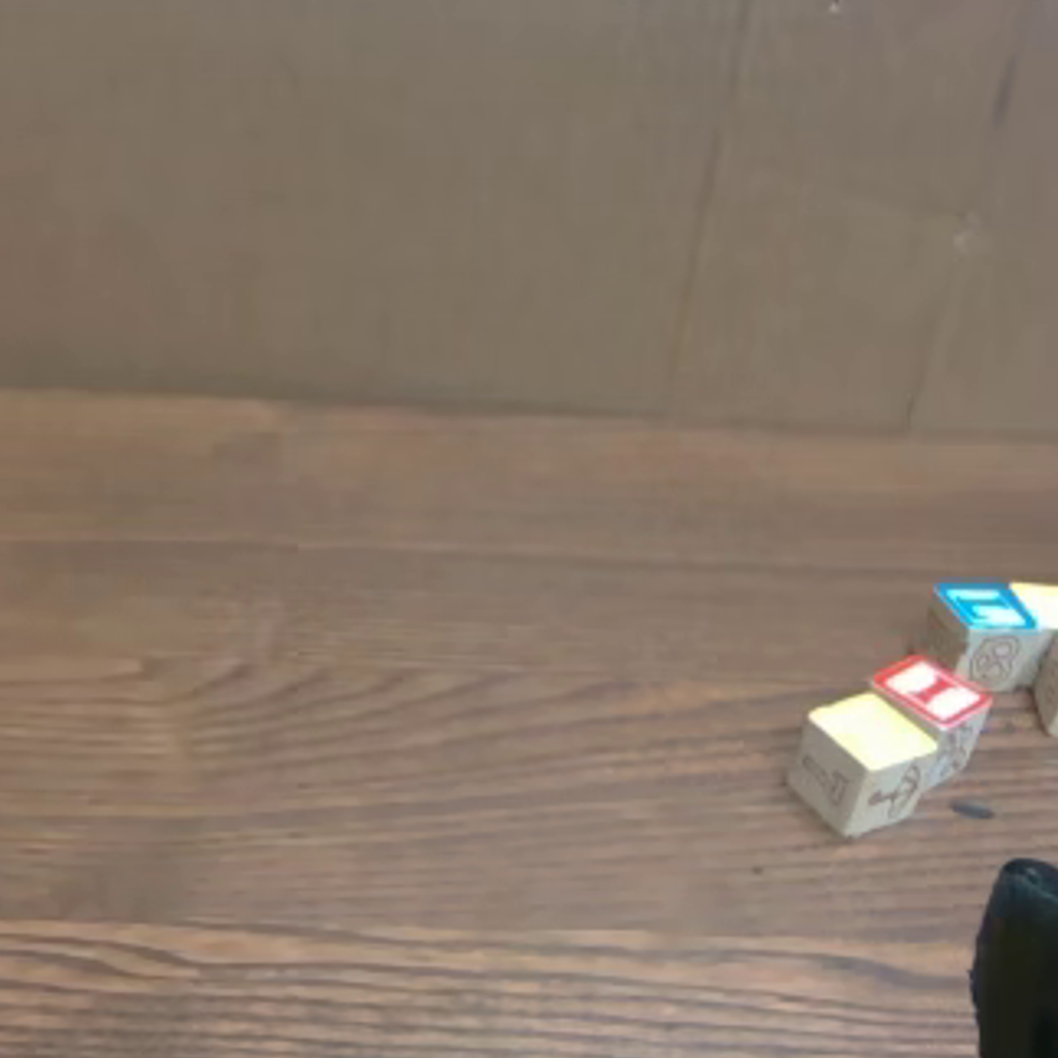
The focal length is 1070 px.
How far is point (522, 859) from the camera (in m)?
0.321
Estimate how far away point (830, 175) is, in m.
0.558
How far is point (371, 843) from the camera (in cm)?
32.4
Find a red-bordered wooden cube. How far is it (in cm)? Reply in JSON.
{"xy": [931, 696], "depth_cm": 35.3}
